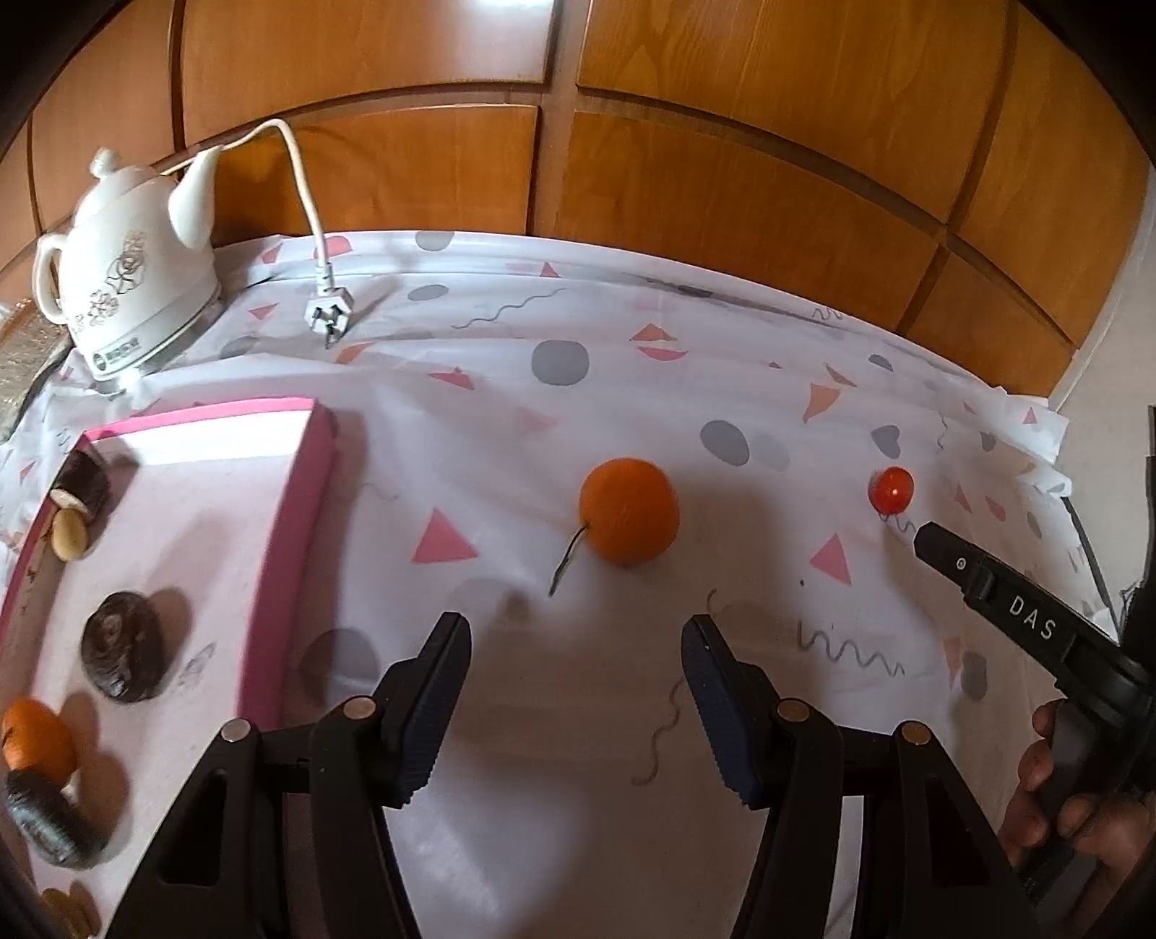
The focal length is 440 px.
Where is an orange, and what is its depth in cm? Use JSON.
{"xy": [629, 510], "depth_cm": 15.8}
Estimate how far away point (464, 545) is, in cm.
17.0
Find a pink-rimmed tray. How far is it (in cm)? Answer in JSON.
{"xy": [290, 550], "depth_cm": 13.5}
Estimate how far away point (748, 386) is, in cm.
24.3
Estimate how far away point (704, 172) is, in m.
0.274
